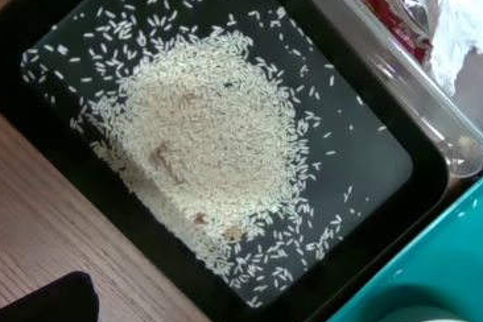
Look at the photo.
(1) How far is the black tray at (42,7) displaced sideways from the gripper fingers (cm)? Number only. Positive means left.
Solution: +16.9
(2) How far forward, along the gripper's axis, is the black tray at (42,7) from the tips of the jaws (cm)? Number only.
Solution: 21.5
